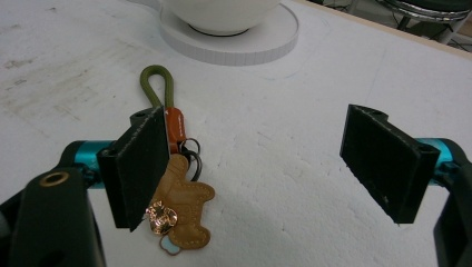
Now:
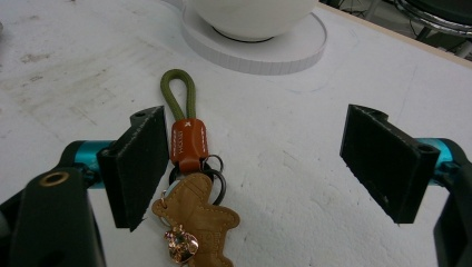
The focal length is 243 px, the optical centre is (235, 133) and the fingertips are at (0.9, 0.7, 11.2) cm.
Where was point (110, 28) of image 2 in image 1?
[91, 32]
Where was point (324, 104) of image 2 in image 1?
[297, 88]
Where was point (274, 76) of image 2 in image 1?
[249, 66]
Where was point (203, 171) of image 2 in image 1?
[180, 153]
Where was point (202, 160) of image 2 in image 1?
[179, 143]
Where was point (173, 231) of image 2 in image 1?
[153, 207]
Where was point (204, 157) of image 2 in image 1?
[181, 140]
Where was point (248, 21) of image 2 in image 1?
[222, 15]
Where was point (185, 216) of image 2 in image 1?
[164, 192]
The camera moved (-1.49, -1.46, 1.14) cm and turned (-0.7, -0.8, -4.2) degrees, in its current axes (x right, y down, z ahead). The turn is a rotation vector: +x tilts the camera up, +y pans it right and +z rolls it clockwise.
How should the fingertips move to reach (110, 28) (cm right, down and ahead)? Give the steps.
Match in image 1: (91, 32)
Lens distortion: small
Corrected for the turn = (91, 32) rotated by (0.7, 0.8, 4.2) degrees = (103, 19)
Disparity in y = 19 - 28 = -9 px, too small to triangulate
Depth by eye: about 25.2 cm
Right of the camera: about -13.1 cm
Down from the camera: about -11.0 cm
From the fingertips = (right, down, depth) - fingertips = (-13.1, -11.0, 25.2) - (0.9, 0.7, 11.2) = (-14.0, -11.7, 14.0) cm
Between the fingers? no
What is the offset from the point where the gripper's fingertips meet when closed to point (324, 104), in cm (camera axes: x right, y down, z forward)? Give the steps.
Match in image 1: (297, 88)
Lens distortion: small
Corrected for the turn = (297, 88) rotated by (0.7, 0.8, 4.2) degrees = (304, 90)
Disparity in x = 304 - 324 = -20 px
Pixels from centre = 304 - 235 = 69 px
Depth = (focal length * move right - pixels from centre * move ahead) / disparity = (243 * (-1.49) - 69 * 1.14) / (-20) = (-362.07 - 78.66) / (-20) = -440.73 / (-20) = 22.0 cm
Right of the camera = (x - centre x) * depth / focal length = (324 - 235) * 22.0 / 243 = 8.1 cm
Down from the camera = (y - centre y) * depth / focal length = (104 - 133) * 22.0 / 243 = -2.6 cm
From the fingertips = (right, down, depth) - fingertips = (8.1, -2.6, 22.0) - (0.9, 0.7, 11.2) = (7.2, -3.3, 10.8) cm
Between the fingers? no
